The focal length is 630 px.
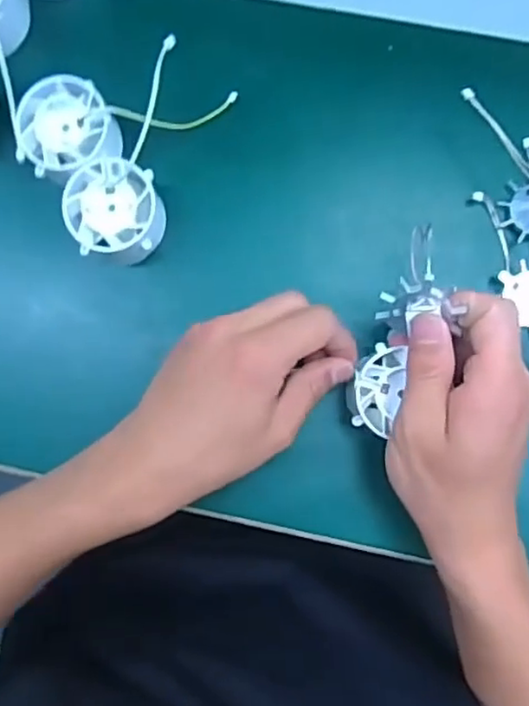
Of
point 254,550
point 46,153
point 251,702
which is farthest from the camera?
point 254,550

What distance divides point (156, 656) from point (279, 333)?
17.8 cm

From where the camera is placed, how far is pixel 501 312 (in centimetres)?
30.3

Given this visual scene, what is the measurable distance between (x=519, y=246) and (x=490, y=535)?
0.162m

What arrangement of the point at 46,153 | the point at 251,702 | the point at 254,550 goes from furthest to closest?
the point at 254,550 > the point at 46,153 > the point at 251,702

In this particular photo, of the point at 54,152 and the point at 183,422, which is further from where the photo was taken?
the point at 54,152

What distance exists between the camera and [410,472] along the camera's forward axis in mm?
310

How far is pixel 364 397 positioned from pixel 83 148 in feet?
0.663

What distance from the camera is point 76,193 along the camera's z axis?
0.339 m

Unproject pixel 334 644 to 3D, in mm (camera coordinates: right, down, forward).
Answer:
(40, 166, 357)

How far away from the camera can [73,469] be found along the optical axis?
330 millimetres

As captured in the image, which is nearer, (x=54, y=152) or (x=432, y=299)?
(x=432, y=299)

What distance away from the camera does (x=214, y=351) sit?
0.298 metres

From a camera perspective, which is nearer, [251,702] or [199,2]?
[251,702]

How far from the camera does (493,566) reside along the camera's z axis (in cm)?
31.2

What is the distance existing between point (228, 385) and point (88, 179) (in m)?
0.141

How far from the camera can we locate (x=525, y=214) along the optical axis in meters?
0.364

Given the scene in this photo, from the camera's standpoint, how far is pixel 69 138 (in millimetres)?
345

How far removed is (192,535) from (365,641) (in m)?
0.145

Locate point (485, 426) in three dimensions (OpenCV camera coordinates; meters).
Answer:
(0.099, 0.033, 0.292)

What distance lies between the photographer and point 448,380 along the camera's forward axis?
30.7 centimetres

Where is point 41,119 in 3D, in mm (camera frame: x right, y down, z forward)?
(-120, -125, 338)
